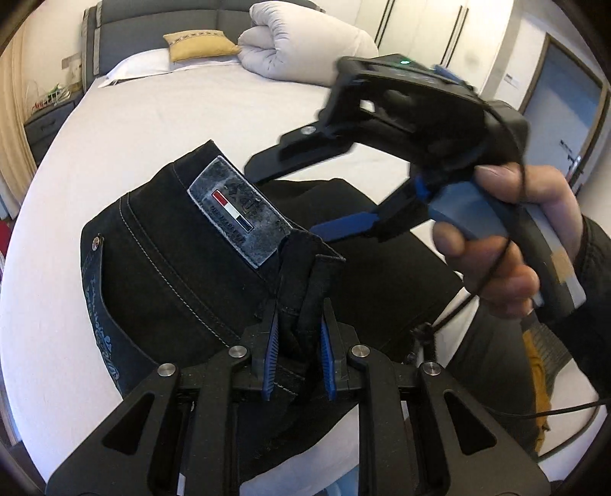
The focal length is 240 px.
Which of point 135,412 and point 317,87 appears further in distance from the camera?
point 317,87

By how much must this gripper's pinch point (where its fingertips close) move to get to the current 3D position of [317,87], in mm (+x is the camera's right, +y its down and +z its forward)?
(68, -691, 678)

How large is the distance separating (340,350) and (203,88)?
838mm

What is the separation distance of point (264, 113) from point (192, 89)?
0.339 meters

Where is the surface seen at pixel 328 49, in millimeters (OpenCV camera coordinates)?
(112, -798, 692)

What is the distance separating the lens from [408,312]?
7.73 inches

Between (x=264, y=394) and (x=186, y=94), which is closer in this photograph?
(x=264, y=394)

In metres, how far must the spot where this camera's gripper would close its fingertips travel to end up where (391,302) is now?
0.111

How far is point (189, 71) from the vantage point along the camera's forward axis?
2.626ft

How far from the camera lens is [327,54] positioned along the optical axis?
708 millimetres

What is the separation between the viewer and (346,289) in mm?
200

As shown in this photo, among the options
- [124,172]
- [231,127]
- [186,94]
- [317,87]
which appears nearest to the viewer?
[124,172]

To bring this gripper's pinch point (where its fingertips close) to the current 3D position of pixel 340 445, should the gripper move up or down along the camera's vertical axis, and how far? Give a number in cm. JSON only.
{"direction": "down", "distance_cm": 11.6}

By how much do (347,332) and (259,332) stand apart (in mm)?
38

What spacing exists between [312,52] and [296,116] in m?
0.465

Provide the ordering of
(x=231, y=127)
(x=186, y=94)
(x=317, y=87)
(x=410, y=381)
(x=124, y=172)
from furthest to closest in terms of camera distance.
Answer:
(x=317, y=87) → (x=186, y=94) → (x=231, y=127) → (x=124, y=172) → (x=410, y=381)

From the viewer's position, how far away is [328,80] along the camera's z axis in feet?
2.643

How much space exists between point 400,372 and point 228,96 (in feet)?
2.391

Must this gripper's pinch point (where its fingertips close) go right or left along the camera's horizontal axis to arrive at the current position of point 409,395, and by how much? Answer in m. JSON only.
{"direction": "right", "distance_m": 0.038}

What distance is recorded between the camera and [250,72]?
2.840ft

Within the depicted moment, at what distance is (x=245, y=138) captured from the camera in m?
0.386

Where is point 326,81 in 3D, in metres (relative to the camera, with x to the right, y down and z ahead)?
(0.108, -0.699, 0.810)

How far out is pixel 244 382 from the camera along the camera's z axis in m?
0.070

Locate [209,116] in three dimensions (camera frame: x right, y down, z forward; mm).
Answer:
(-204, -291, 436)

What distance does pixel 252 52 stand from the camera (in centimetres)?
89.9

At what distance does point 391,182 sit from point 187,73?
105.2 centimetres

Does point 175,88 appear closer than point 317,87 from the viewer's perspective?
Yes
